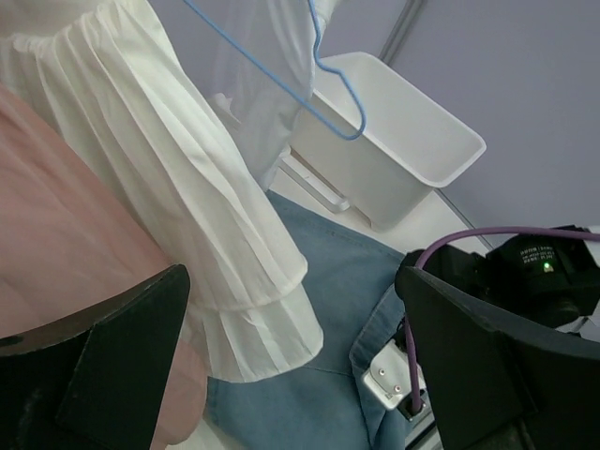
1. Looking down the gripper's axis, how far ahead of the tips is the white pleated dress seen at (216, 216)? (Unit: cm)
6.0 centimetres.
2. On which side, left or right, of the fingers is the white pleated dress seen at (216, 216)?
Left.
